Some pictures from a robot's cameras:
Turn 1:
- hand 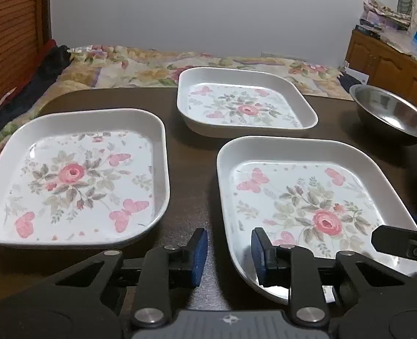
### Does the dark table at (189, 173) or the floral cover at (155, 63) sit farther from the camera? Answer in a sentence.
The floral cover is the more distant one.

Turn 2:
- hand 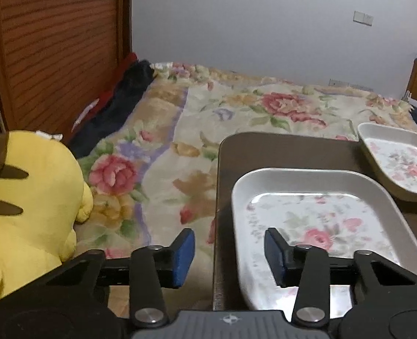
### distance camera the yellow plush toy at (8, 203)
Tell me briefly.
Roughly 325mm.

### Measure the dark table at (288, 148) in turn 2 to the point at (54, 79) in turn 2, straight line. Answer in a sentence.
I get 615mm.

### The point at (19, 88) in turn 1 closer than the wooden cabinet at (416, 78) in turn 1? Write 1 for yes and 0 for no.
1

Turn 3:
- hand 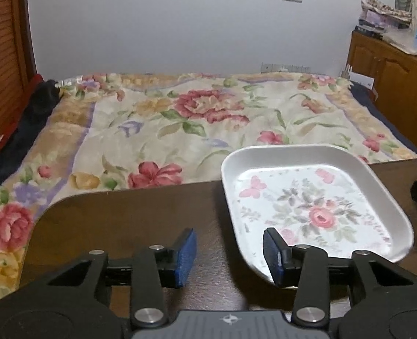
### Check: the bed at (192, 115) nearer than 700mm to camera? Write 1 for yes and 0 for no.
0

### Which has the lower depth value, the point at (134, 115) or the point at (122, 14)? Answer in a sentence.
That would be the point at (134, 115).

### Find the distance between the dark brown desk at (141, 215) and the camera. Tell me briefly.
Around 214mm.

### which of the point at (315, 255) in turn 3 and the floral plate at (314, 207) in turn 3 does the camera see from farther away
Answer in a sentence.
The floral plate at (314, 207) in turn 3 lies farther out.

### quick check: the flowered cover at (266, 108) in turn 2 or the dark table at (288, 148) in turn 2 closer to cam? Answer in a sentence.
The dark table is nearer the lens.

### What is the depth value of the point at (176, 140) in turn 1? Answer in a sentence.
The depth is 250mm.

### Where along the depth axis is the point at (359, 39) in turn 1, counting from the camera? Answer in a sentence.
The camera is 1741mm from the point at (359, 39) in turn 1.

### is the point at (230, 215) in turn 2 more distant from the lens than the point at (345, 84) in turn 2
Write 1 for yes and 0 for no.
0

